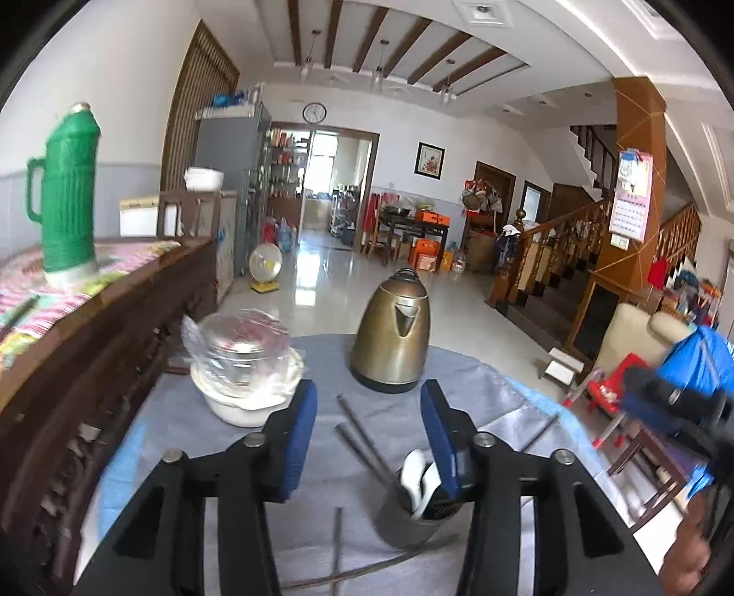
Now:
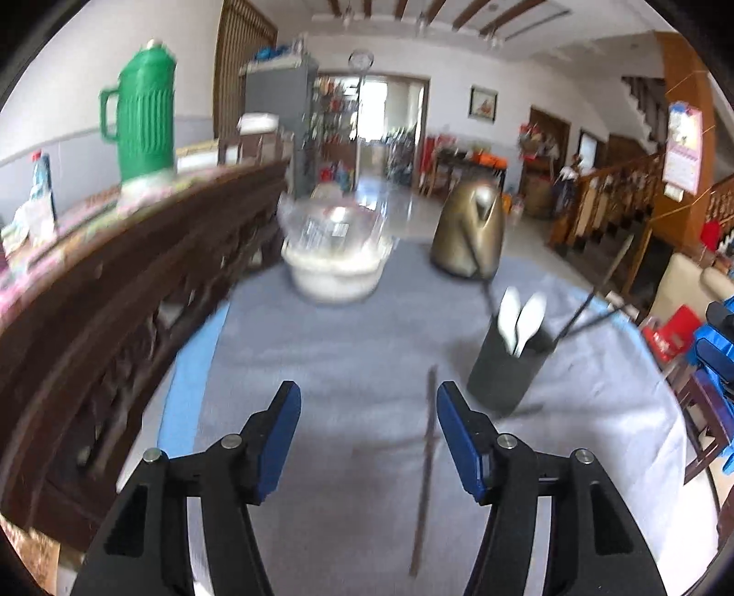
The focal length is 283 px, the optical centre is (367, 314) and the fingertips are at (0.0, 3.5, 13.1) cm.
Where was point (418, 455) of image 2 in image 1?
[324, 591]
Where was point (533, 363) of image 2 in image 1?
[435, 524]
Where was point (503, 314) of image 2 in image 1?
[406, 471]
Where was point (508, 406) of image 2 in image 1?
[415, 545]
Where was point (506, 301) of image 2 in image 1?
[411, 458]
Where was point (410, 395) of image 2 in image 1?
[316, 540]
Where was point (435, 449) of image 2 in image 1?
[341, 586]
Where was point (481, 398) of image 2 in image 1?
[388, 540]
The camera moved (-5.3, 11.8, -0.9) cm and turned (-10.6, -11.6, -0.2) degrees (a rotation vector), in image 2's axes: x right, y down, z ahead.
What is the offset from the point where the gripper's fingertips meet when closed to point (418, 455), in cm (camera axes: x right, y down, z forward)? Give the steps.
Same point in image 1: (324, 591)
Lens distortion: too large to triangulate
Estimated depth: about 25.6 cm
Right of the camera: about 5.1 cm
Down from the camera: about 14.1 cm
Offset = (right, down, depth) - fingertips = (5.1, 14.1, 25.6) - (0.0, 3.5, 13.1) = (5.1, 10.6, 12.5) cm
If I closed now, would that point be between the fingertips? no
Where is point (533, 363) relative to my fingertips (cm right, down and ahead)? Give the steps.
Same point in image 1: (435, 524)
Lens distortion: too large to triangulate
Estimated depth: about 23.8 cm
Right of the camera: about 16.1 cm
Down from the camera: about 4.8 cm
Offset = (right, down, depth) - fingertips = (16.1, 4.8, 23.8) - (0.0, 3.5, 13.1) = (16.1, 1.3, 10.7) cm
If I closed now, would that point be between the fingertips? no
